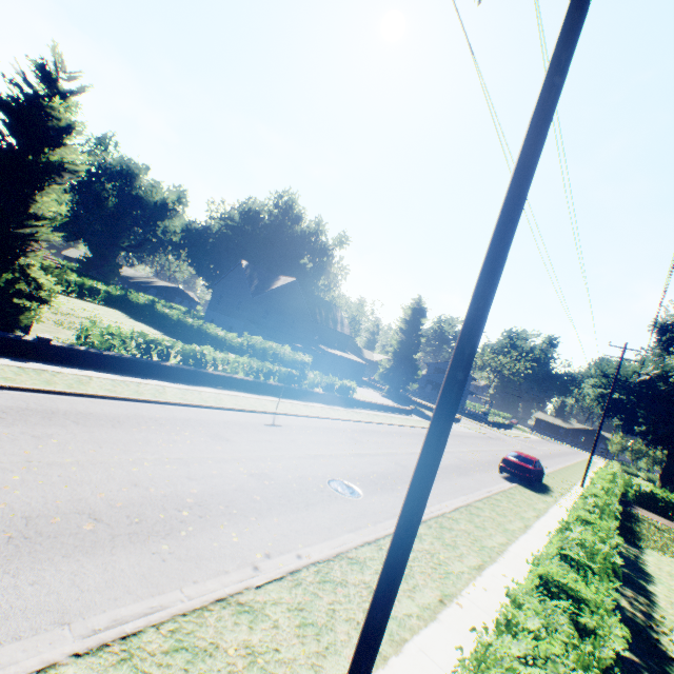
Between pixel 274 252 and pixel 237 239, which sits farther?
pixel 274 252

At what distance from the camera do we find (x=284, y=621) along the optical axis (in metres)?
4.82

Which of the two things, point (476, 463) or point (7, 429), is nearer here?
point (7, 429)

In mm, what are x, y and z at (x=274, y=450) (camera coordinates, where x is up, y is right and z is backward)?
(-3953, -2188, -11766)

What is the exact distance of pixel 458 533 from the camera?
988 cm

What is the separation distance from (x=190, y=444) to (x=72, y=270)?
71798 millimetres

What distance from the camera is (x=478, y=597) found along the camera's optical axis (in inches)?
277

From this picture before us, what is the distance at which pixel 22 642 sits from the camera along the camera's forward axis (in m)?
3.59

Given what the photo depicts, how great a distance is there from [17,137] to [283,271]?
47.6 m

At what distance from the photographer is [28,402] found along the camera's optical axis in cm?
905

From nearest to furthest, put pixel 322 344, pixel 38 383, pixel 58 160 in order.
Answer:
1. pixel 38 383
2. pixel 58 160
3. pixel 322 344

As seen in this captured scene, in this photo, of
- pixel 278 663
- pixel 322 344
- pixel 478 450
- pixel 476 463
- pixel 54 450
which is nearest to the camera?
pixel 278 663

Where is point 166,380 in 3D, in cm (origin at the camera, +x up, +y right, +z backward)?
(-204, -792, -1570)

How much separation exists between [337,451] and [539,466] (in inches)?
603

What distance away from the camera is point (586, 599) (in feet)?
17.1

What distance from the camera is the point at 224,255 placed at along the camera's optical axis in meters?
56.6

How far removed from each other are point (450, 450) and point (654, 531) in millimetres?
11810

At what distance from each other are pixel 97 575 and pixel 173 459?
13.3 ft

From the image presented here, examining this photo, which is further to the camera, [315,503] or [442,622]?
[315,503]

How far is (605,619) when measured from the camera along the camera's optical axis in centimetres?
450

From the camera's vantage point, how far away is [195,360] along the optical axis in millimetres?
17562

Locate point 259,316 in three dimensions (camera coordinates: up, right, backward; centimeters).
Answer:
(261, -983, -4281)

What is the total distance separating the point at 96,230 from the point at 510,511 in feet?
267
